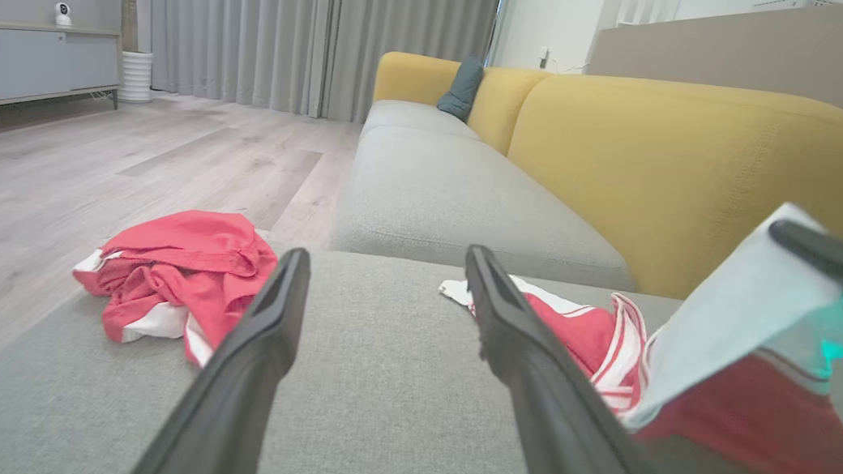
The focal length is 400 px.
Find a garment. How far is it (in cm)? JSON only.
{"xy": [181, 271], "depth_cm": 33.8}
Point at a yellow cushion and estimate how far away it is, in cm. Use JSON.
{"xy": [674, 160], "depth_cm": 72.9}
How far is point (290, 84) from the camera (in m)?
3.66
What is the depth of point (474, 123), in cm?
225.6
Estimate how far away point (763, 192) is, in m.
0.59
